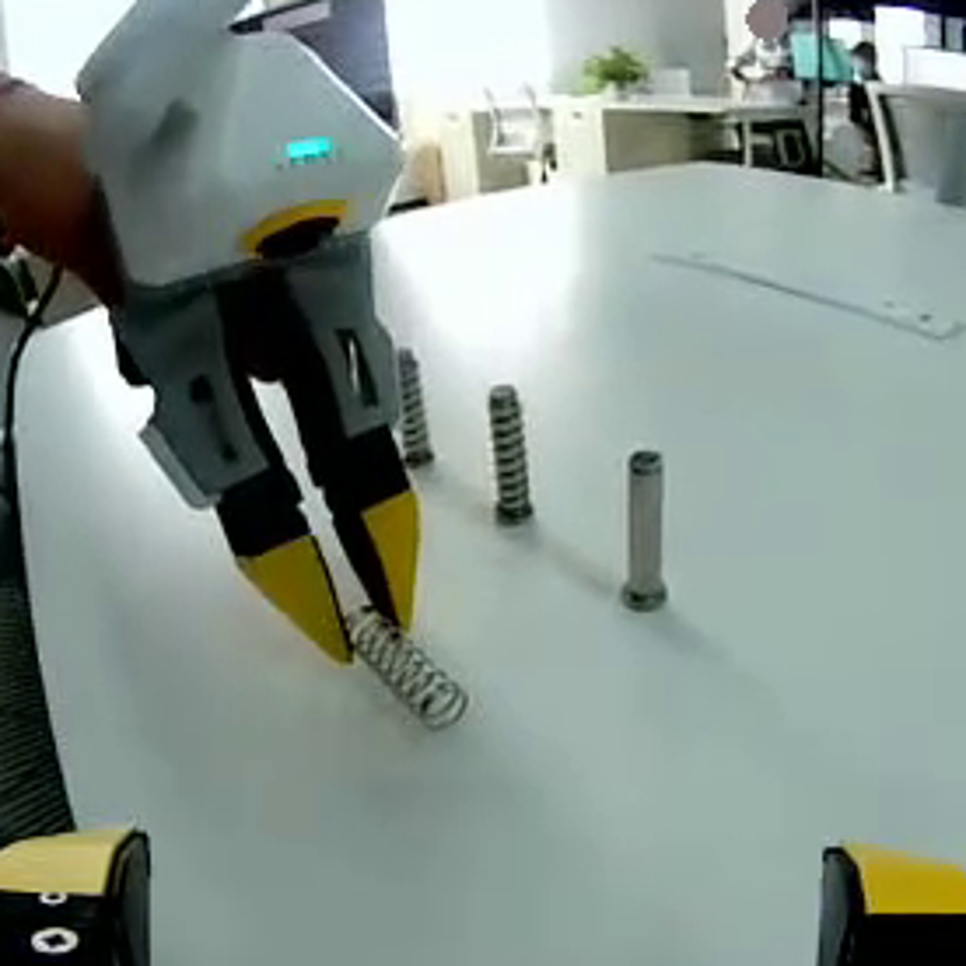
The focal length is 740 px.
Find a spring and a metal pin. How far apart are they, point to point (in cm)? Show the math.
Spring: pixel (386, 652), depth ≈ 23.4 cm
Metal pin: pixel (645, 470), depth ≈ 23.2 cm
Difference across the image ≈ 10.1 cm
Depth difference = 23.4 - 23.2 = 0.2 cm
Distance = sqrt(difference across the image^2 + depth difference^2) = sqrt(10.1^2 + 0.2^2) = 10.1 cm
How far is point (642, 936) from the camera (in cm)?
15.7
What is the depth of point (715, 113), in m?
3.404
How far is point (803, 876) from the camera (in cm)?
16.2
